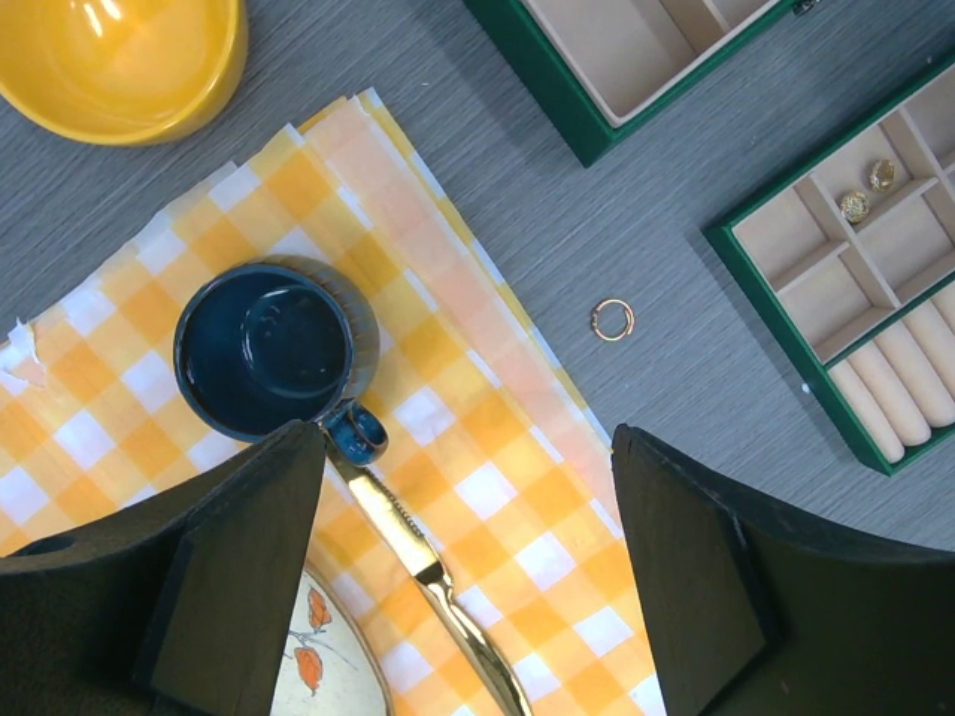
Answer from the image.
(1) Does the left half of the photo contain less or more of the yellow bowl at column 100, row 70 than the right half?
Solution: More
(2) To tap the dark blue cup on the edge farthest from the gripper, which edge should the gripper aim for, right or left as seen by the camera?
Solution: Left
